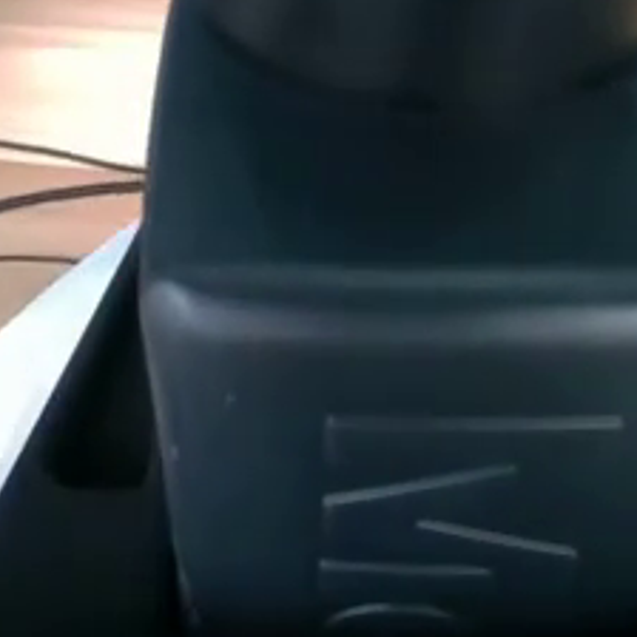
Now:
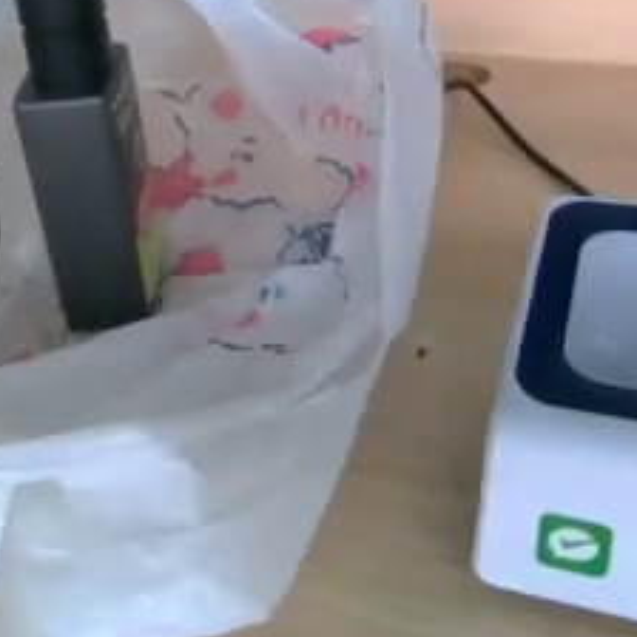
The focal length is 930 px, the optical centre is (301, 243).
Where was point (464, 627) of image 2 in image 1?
out of view
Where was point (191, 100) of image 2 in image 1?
hidden
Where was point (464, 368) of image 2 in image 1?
out of view
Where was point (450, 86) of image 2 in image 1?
out of view
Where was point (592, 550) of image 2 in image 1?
out of view
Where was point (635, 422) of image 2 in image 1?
out of view
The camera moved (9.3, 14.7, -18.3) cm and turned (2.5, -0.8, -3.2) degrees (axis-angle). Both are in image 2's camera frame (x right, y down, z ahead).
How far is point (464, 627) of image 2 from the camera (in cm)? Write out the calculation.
In image 1: out of view, so can't triangulate
Estimated depth ≈ 25.3 cm
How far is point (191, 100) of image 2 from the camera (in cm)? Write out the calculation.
In image 1: hidden, so can't triangulate
Estimated depth ≈ 46.7 cm
